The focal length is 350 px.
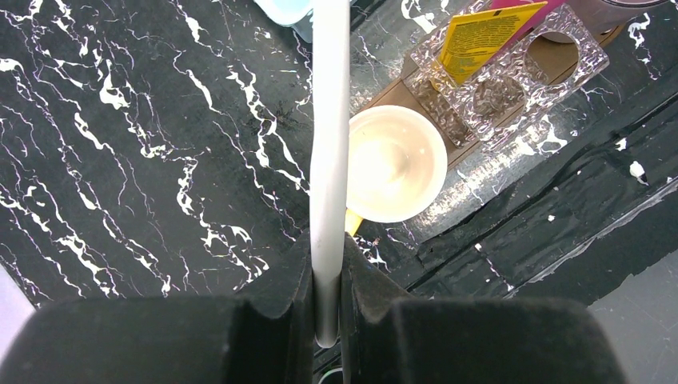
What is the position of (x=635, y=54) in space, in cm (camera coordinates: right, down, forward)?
(29.0, -13.5, 32.7)

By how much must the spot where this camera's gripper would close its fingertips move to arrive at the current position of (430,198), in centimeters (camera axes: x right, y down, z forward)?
(6.9, -1.5, 8.6)

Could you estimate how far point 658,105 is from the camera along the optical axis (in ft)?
1.087

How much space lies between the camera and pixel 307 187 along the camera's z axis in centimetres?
37.8

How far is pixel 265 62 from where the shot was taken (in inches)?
14.60

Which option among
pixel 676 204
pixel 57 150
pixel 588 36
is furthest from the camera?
pixel 57 150

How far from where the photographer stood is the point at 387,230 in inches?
14.61

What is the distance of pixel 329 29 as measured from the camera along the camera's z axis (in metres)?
0.083

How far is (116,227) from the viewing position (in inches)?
16.17

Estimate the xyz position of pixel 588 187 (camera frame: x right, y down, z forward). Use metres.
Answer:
(0.258, -0.008, 0.345)

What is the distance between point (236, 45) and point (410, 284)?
0.323 meters

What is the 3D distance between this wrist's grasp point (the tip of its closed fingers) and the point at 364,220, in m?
0.227

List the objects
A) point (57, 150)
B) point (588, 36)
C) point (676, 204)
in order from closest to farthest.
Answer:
point (588, 36) → point (676, 204) → point (57, 150)

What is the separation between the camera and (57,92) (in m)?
0.404

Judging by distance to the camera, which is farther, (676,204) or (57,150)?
(57,150)

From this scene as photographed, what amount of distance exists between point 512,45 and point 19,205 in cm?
56.0

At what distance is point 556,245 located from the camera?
13.87 inches

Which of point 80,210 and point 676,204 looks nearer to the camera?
point 676,204

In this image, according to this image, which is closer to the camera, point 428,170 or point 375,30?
point 428,170

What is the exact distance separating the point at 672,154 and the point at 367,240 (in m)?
0.309

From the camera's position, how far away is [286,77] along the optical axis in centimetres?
37.0

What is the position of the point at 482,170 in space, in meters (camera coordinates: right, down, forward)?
(0.154, -0.025, 0.354)

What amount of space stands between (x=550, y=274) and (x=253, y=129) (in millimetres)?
349

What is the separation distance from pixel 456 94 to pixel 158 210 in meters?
0.343

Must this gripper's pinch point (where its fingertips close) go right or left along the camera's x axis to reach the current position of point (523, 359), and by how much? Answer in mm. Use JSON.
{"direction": "right", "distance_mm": 19}

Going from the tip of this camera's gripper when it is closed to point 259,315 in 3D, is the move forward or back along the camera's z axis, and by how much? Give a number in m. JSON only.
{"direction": "back", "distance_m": 0.111}
